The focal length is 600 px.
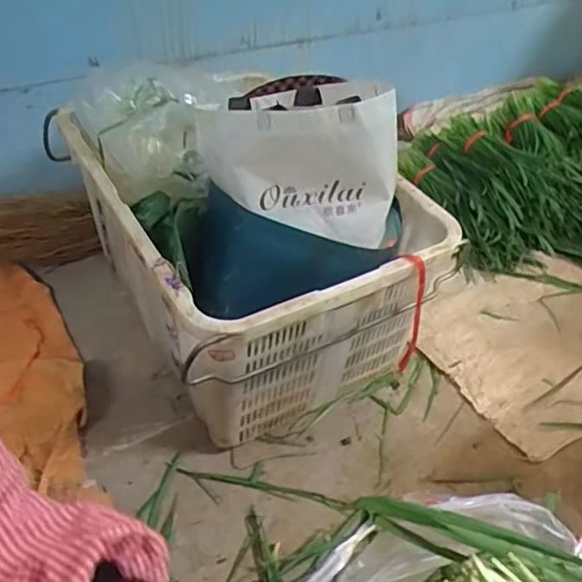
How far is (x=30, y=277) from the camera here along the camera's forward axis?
1.308 meters

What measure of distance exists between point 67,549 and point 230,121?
634mm

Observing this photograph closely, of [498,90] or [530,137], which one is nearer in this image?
[530,137]

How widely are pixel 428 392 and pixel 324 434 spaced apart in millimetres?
230

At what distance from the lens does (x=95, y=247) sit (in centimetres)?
134.7

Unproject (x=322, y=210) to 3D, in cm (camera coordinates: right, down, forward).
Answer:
(4.6, -11.8, 88.3)

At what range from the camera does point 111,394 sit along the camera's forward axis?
112.0 centimetres

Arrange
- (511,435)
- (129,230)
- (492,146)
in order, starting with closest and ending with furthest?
(129,230) < (511,435) < (492,146)

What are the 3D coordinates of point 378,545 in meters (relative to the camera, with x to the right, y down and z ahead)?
(0.078, 0.229, 0.539)

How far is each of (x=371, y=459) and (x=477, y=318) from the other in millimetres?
442

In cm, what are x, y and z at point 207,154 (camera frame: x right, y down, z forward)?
(-12.7, -20.8, 92.1)

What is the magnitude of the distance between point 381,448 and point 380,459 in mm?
22

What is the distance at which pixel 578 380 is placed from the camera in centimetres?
119.1

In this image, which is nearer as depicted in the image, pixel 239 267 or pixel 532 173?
pixel 239 267

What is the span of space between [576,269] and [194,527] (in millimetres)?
1065

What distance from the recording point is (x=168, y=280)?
825 mm

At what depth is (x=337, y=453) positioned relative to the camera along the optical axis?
104.3cm

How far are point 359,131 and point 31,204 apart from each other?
845mm

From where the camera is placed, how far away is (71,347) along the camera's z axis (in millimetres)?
1175

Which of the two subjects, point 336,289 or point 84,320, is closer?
point 336,289

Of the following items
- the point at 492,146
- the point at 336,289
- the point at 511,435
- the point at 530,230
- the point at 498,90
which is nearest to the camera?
the point at 336,289

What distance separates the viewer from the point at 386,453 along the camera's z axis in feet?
3.432

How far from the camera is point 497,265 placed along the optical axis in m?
1.434
